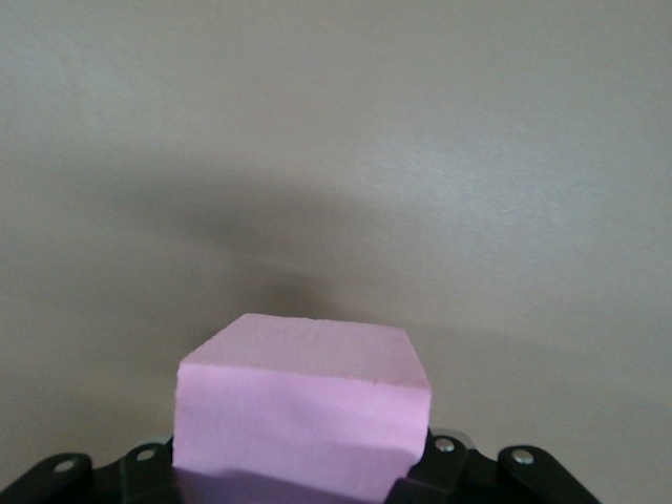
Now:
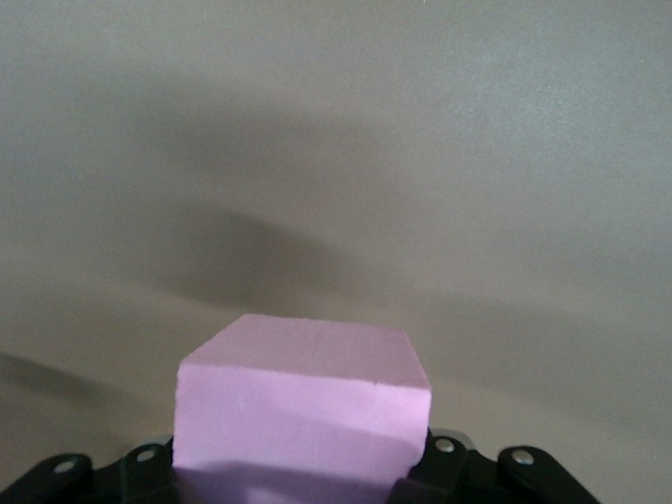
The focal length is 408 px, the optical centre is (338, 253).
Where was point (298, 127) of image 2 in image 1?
[70, 246]
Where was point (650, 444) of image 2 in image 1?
out of view
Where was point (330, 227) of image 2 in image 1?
[107, 341]
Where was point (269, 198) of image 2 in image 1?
[47, 314]
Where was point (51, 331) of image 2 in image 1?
out of view
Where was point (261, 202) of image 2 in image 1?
[40, 317]
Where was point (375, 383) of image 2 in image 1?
moved
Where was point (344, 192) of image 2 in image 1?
[118, 307]
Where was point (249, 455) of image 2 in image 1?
moved
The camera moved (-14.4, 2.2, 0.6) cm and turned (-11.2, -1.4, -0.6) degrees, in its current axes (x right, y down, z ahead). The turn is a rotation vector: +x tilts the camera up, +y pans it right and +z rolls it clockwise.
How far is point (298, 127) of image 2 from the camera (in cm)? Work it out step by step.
Match in image 1: (70, 246)
Lens distortion: small
With the camera's turn undone = (70, 246) rotated by (11.2, 1.4, 0.6) degrees = (79, 163)
Parallax in x = 79 − 298 = -219 px
Pixels from centre = 79 − 338 = -259 px
Depth = (focal length × move right − pixels from centre × move ahead) ÷ parallax = (408 × (-14.4) − (-259) × 0.6) ÷ (-219) = (-5875.2 − (-155.4)) ÷ (-219) = -5719.8 ÷ (-219) = 26.1 cm
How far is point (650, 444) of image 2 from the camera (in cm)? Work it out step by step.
Match in image 1: out of view, so can't triangulate
Estimated depth ≈ 30.9 cm
